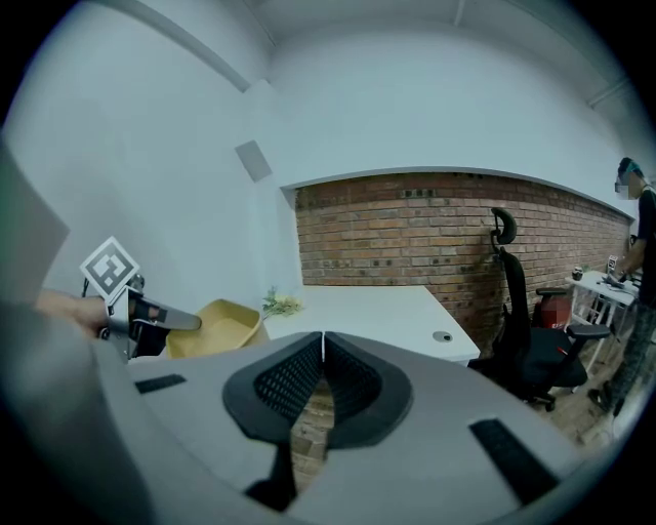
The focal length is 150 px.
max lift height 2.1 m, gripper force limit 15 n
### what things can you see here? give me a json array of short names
["white desk", "black office chair", "yellow bin", "flowers", "brick wall", "person", "gripper", "small white table", "square black and white marker"]

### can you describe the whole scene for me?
it's a wide fisheye view of a room with white walls and a brick section behind a white desk and a black office chair. a person in dark clothes stands by a small white table on the right. on the left there's a yellow bin, some flowers and another device with a square marker on it, with a hand beside it.

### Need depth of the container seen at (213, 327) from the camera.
22.5 cm.

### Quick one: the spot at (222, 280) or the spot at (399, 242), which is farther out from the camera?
The spot at (399, 242).

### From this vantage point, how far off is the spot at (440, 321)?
48.7 cm.

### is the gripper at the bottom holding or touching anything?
no, nothing between its fingers

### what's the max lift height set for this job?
the max lift height is 2.1 m.

